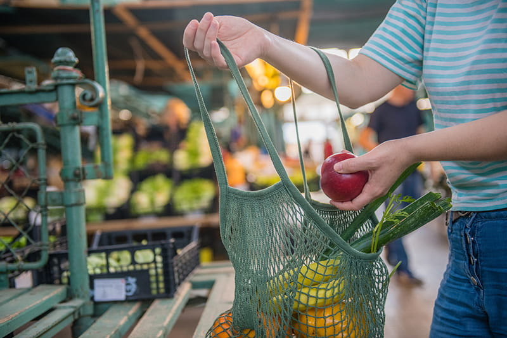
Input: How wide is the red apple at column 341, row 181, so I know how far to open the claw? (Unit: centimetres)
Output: 8.2cm
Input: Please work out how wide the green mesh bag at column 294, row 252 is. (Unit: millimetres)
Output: 342mm
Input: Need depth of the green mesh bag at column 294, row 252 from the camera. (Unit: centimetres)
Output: 103.8cm
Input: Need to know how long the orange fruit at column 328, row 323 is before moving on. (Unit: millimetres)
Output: 118mm
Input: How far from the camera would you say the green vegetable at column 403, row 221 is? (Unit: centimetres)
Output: 111.7cm
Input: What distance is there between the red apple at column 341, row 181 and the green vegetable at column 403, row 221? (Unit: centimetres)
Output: 13.9cm
